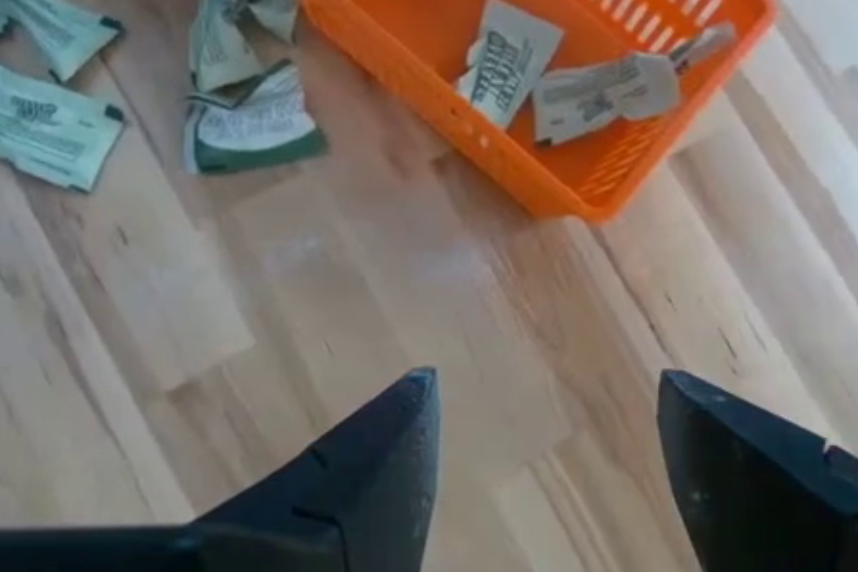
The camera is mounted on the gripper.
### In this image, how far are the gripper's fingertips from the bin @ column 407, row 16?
Measured from the fingertips, the bin @ column 407, row 16 is 198 mm away.

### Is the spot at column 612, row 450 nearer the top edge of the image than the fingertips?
No.

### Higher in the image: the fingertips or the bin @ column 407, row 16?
The bin @ column 407, row 16 is higher in the image.

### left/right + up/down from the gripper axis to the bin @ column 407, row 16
The in-plane displacement from the gripper axis to the bin @ column 407, row 16 amounts to 46 mm to the left and 70 mm up.

